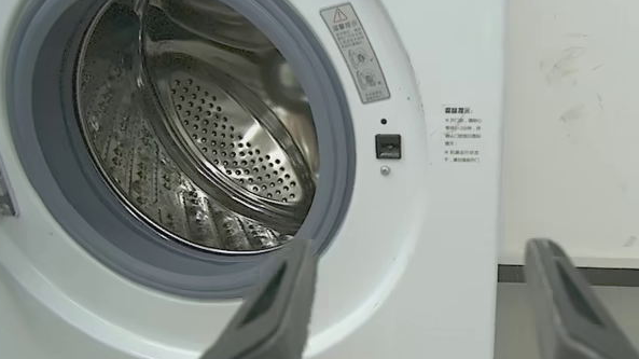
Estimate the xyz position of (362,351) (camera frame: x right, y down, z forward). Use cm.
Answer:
(4.2, 17.6, 53.2)

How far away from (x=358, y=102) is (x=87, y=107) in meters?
0.342

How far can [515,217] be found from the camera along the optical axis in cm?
103.6

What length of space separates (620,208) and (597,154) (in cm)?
12.5

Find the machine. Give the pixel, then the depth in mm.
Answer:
(210,165), 873 mm

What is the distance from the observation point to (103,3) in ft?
1.763

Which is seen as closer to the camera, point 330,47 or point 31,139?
point 330,47

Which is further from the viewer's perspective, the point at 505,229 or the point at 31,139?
the point at 505,229

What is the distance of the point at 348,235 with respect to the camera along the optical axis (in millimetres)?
513

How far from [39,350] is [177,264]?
0.675 feet

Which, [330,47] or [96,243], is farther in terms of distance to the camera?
[96,243]

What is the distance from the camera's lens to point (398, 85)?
448 millimetres

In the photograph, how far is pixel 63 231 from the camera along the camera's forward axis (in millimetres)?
605

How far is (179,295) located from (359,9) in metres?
0.353

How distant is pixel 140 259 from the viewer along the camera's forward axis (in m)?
0.602

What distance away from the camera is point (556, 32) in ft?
3.030

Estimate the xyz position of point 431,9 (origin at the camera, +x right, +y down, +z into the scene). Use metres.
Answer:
(0.084, -0.128, 0.404)

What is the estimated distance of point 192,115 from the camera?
90.4 centimetres
